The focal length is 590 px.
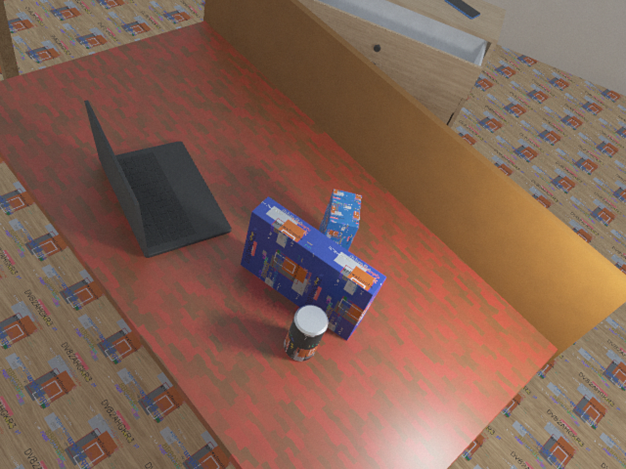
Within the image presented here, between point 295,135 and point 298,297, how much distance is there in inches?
20.89

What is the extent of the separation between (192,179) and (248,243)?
0.911 feet

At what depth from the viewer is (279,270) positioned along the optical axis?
1229 millimetres

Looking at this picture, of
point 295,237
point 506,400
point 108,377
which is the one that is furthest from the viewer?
point 108,377

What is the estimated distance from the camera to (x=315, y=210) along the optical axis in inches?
57.01

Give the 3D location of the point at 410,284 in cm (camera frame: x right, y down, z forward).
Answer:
(22.8, 11.8, 137.4)

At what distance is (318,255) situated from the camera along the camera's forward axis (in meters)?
1.13

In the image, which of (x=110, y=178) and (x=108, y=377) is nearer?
(x=110, y=178)

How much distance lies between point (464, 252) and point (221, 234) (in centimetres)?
59.0

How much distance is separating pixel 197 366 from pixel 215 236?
12.42 inches

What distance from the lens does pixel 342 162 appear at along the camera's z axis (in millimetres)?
1570

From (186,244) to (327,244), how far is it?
34.1cm

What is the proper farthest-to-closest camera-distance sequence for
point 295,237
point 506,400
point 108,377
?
point 108,377 > point 506,400 > point 295,237

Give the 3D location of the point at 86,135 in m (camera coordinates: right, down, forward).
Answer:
(-0.552, -0.242, 1.433)

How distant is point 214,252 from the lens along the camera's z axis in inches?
51.57

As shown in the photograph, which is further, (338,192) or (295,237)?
(338,192)

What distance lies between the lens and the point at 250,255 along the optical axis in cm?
125.7

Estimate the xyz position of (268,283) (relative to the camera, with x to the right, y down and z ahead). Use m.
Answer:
(-0.097, 0.108, 1.286)

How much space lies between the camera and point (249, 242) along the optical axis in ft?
4.03

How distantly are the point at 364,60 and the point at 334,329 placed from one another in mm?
648

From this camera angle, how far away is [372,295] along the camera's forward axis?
1102 mm

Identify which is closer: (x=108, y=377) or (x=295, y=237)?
(x=295, y=237)

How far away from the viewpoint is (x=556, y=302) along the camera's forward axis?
130.1 cm
